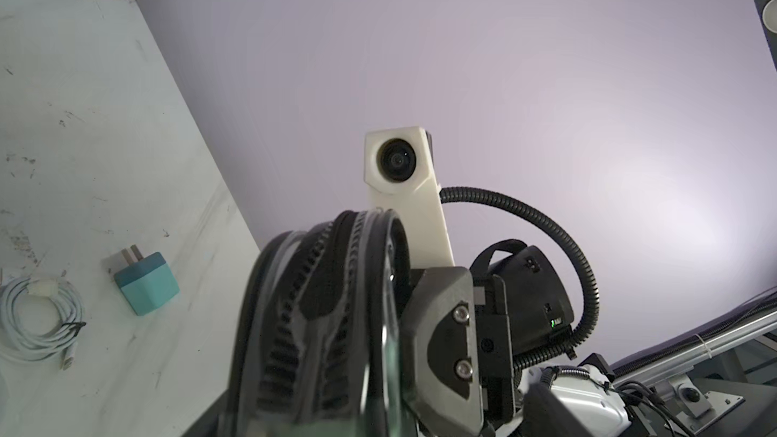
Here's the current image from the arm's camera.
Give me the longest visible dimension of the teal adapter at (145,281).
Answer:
around 67mm
